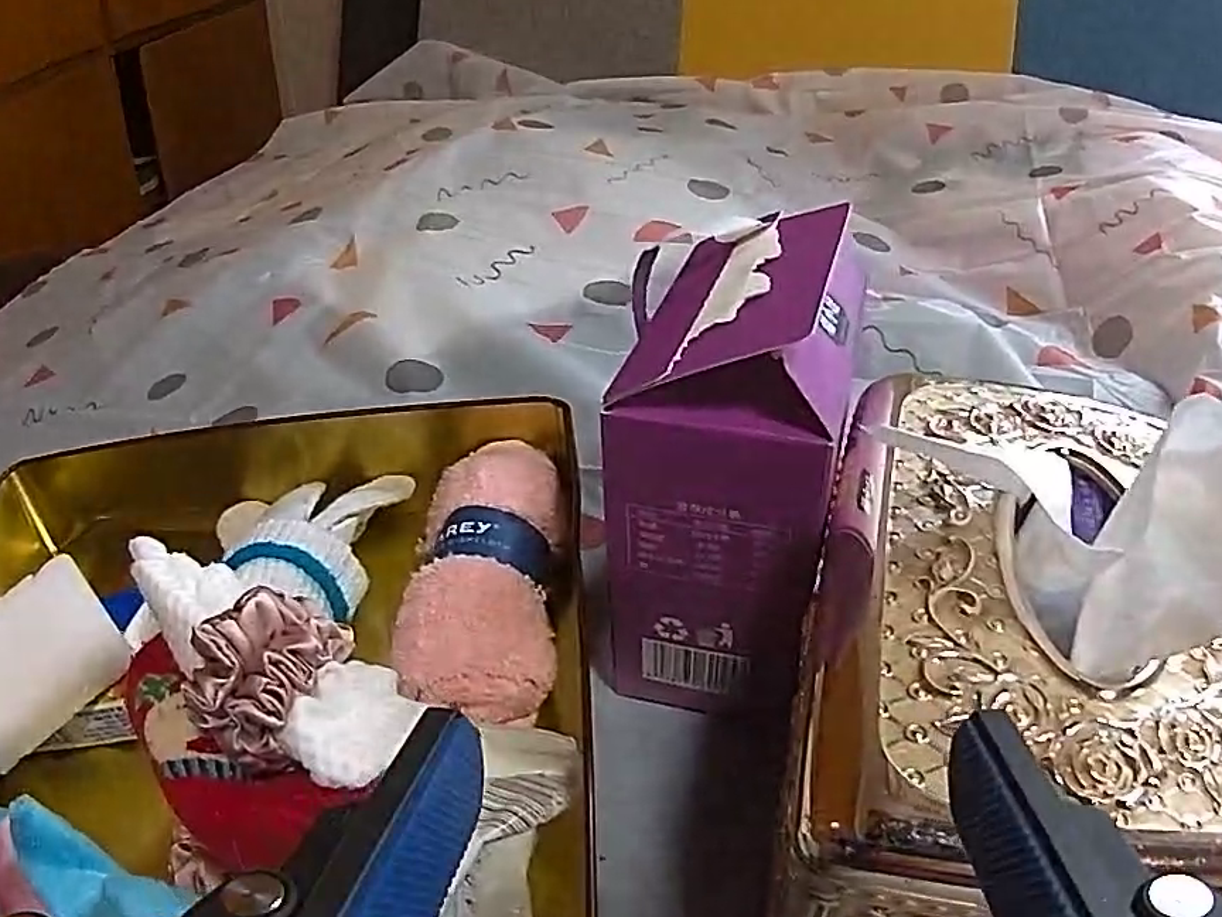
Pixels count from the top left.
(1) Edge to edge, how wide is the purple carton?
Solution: Looks like 5.9 cm.
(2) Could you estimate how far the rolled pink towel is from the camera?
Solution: Close to 26.4 cm.
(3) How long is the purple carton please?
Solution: I make the purple carton about 15.9 cm.
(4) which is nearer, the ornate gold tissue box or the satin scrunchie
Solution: It looks like the ornate gold tissue box is nearer.
